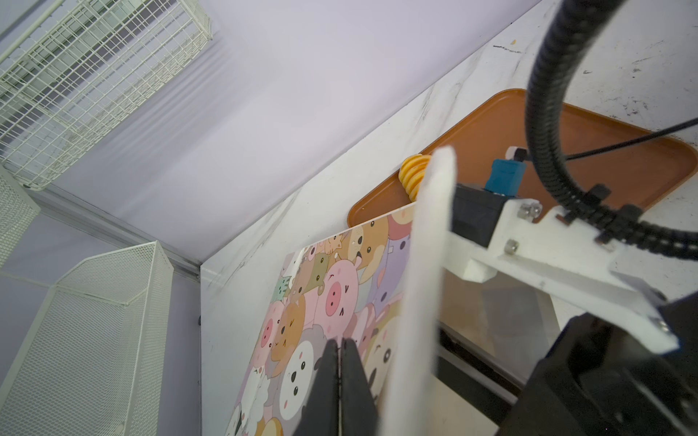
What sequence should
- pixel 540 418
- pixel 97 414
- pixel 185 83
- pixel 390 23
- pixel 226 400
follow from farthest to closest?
pixel 390 23, pixel 185 83, pixel 226 400, pixel 97 414, pixel 540 418

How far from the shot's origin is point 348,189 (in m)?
0.512

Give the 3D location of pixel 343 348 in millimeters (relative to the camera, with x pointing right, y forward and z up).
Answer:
(0, 92, -47)

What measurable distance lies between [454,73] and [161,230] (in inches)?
28.96

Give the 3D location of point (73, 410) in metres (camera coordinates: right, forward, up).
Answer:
(-0.319, 0.291, -0.218)

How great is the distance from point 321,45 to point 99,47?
1.096 ft

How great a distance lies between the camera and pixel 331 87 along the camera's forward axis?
0.509 m

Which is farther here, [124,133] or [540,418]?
[124,133]

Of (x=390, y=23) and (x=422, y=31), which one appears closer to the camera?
(x=390, y=23)

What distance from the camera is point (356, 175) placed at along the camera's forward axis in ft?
1.710

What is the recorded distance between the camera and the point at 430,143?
0.477m

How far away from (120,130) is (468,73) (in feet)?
2.229

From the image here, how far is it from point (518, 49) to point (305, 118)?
0.458 metres

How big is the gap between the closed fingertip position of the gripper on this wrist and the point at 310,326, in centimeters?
14.6

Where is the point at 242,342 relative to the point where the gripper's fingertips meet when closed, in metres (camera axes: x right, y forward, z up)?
(-0.176, 0.342, -0.161)

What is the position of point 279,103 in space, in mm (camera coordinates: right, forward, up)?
(-126, 490, 206)

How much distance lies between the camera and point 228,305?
49.5cm

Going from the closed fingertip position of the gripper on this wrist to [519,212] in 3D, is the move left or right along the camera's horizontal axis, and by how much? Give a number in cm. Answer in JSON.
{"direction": "right", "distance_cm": 9.0}

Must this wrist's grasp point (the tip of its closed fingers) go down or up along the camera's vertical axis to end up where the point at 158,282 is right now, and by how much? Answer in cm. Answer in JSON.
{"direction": "down", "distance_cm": 3.7}

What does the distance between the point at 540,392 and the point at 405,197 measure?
0.357 m

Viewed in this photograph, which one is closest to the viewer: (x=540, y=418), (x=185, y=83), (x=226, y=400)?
(x=540, y=418)

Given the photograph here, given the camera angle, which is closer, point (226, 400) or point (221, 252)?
point (226, 400)

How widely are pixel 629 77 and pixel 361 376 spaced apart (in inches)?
22.52

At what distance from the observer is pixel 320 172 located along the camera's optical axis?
1.983ft

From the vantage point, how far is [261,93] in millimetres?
467

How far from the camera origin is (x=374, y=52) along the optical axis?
500 millimetres

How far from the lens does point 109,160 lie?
1.437 feet
